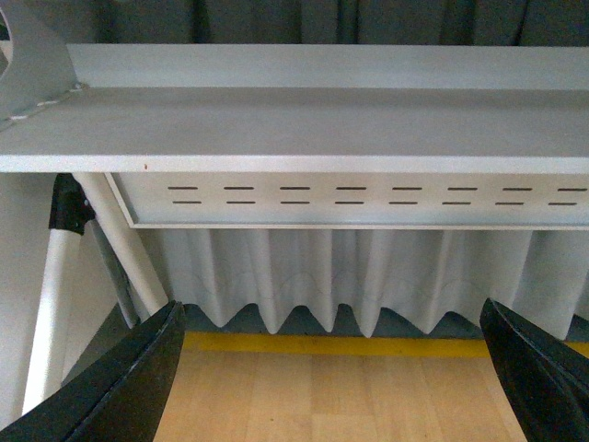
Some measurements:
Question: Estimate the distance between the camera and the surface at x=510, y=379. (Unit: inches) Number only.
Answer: 3.4

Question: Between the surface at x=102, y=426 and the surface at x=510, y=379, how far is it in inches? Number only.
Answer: 3.5

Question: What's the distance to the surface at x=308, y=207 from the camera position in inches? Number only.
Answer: 23.2

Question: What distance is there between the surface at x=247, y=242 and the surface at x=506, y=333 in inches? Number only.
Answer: 26.4

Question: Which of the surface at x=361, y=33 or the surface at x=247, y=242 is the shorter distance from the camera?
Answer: surface at x=361, y=33

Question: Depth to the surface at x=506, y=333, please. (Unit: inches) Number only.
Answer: 3.4

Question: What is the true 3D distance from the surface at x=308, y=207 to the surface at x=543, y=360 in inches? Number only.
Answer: 20.4

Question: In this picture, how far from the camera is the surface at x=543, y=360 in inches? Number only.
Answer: 3.0

